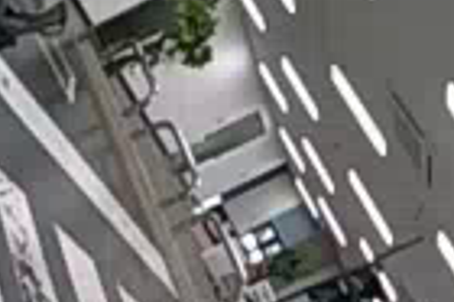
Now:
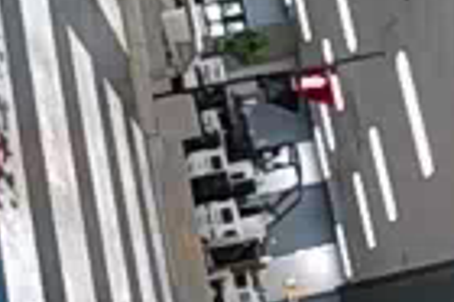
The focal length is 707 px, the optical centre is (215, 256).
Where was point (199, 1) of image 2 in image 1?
[234, 234]
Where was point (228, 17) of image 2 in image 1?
[264, 243]
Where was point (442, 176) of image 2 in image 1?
out of view
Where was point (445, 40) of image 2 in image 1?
out of view
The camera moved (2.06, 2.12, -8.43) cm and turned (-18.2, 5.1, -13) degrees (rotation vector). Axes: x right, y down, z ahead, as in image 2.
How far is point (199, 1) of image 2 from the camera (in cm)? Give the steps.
Match in image 1: (234, 234)
Lens distortion: small
With the camera's turn undone = (234, 234) rotated by (18.2, -5.1, 13) degrees = (202, -1)
Shift in x = 202 - 199 = 3 px, too small to triangulate
Depth ≈ 795.3 cm
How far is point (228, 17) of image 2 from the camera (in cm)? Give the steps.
Match in image 1: (264, 243)
Lens distortion: small
With the camera's turn undone = (264, 243) rotated by (18.2, -5.1, 13) degrees = (230, 16)
Shift in x = 230 - 228 = 2 px, too small to triangulate
Depth ≈ 791.2 cm
